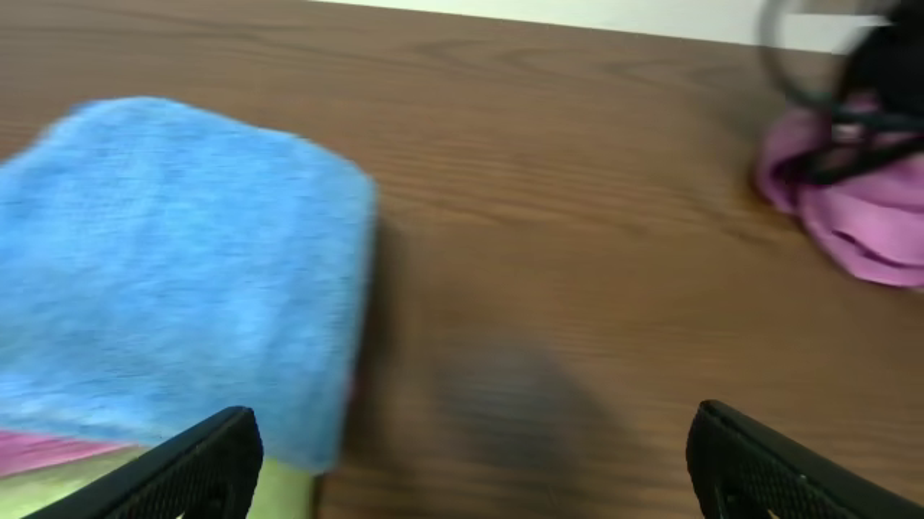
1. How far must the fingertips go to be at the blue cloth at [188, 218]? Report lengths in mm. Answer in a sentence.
I estimate 132 mm.
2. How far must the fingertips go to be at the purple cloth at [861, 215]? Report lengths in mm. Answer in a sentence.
I estimate 358 mm.
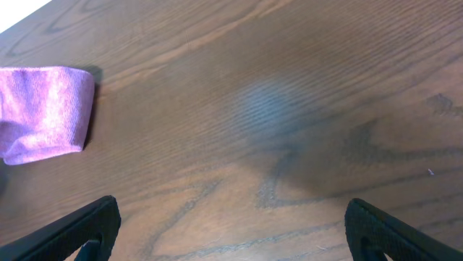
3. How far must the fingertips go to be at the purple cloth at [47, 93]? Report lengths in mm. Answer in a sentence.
I estimate 362 mm.
